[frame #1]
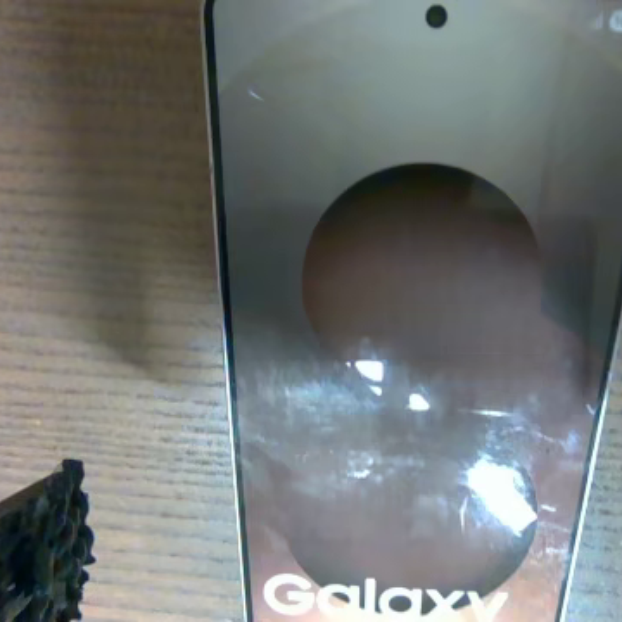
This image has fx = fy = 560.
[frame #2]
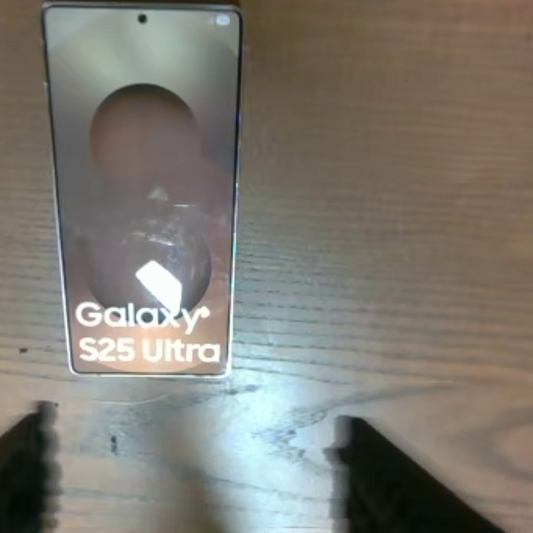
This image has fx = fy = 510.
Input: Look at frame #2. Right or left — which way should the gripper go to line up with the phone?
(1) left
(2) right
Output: 1
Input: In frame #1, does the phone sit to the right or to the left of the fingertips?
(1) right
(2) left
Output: 1
